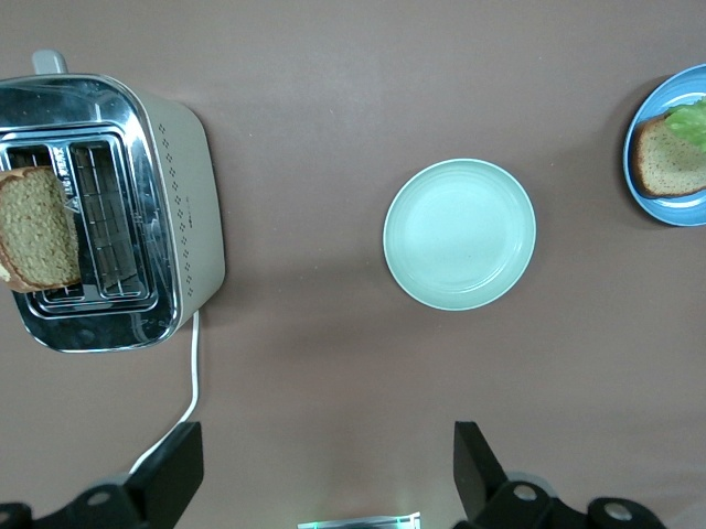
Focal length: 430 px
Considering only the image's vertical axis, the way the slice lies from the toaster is down.
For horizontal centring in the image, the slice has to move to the right.
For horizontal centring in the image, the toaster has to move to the right.
